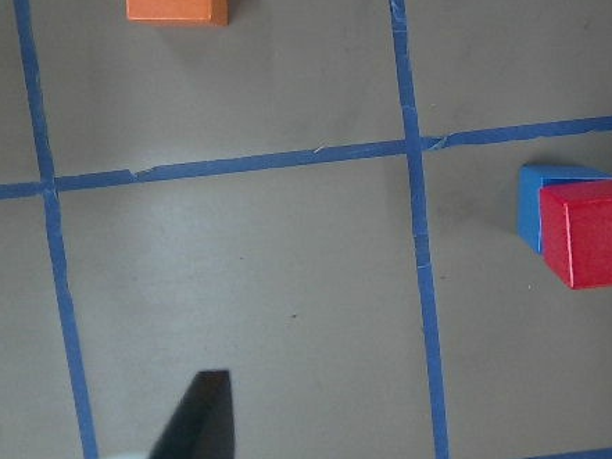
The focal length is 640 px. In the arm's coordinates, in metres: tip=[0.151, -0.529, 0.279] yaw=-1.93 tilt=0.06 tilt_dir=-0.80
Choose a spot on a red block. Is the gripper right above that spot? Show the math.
Red block: at (597, 221)
Going straight down, the gripper lands at: (385, 216)
Error right in the image ≈ 0.110 m
Error up in the image ≈ 0.010 m
Image right, in the arm's axes = (cos(yaw), sin(yaw)) = (cos(-1.93), sin(-1.93)) = (-0.352, -0.936)
Image up, in the arm's axes = (-sin(yaw), cos(yaw)) = (0.936, -0.352)
Move = error right × image right + error up × image up = 0.110 × (-0.352, -0.936) + 0.010 × (0.936, -0.352) = (-0.029, -0.106) m
Goal = tip + move = (0.151, -0.529) + (-0.029, -0.106) = (0.122, -0.635) m
Length of the move = √((-0.029)² + (-0.106)²) = 0.110 m
Lined up (within 0.02 m)? 0.110 ≥ 0.02, so no
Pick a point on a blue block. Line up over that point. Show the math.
Blue block: at (534, 176)
Going straight down, the gripper lands at: (385, 216)
Error right in the image ≈ 0.094 m
Error up in the image ≈ 0.029 m
Image right, in the arm's axes = (cos(yaw), sin(yaw)) = (cos(-1.93), sin(-1.93)) = (-0.352, -0.936)
Image up, in the arm's axes = (-sin(yaw), cos(yaw)) = (0.936, -0.352)
Move = error right × image right + error up × image up = 0.094 × (-0.352, -0.936) + 0.029 × (0.936, -0.352) = (-0.006, -0.098) m
Goal = tip + move = (0.151, -0.529) + (-0.006, -0.098) = (0.145, -0.627) m
Length of the move = √((-0.006)² + (-0.098)²) = 0.098 m
Lined up already (within 0.02 m)? 0.098 ≥ 0.02, so no
